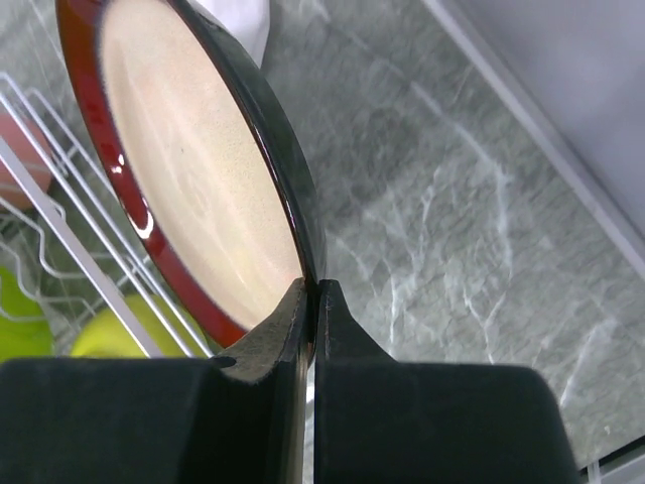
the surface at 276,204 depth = 15.7 centimetres
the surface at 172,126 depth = 18.3 centimetres
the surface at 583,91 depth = 25.3 centimetres
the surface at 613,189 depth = 29.1 centimetres
